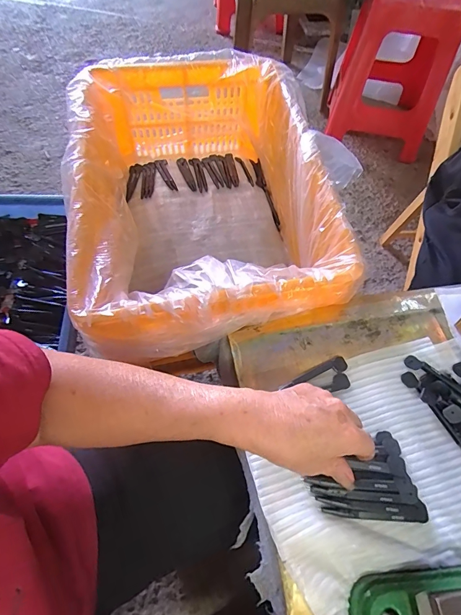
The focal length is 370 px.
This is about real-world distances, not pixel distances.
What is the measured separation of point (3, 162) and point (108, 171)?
0.893 meters

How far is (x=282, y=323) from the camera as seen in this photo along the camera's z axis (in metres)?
0.454

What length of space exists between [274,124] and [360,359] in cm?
44.9

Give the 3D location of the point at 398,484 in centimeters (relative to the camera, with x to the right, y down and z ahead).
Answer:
(15.3, 16.1, 34.2)

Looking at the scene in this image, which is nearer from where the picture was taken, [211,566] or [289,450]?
[289,450]

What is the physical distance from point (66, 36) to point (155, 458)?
1.790 meters

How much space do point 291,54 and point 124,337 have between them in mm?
1548

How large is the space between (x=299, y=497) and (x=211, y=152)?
672mm

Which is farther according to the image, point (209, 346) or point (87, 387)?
point (209, 346)

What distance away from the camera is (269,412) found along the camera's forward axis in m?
0.294

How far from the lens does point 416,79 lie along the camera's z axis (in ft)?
4.211

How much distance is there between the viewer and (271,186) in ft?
2.336

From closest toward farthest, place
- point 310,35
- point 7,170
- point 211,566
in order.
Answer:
point 211,566
point 7,170
point 310,35

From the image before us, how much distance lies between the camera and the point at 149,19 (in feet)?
5.078

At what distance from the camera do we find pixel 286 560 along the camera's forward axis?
1.033ft

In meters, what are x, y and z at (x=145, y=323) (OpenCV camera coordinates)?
(-0.095, 0.017, 0.417)

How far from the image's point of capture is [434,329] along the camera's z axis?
442 mm

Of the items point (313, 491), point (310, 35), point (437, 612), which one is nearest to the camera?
point (437, 612)

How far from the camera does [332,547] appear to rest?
322 millimetres

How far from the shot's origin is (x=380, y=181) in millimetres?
1266

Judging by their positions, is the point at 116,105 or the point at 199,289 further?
the point at 116,105

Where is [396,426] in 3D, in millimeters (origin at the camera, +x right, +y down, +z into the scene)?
(170, 122, 382)

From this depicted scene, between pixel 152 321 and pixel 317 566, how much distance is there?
277 millimetres
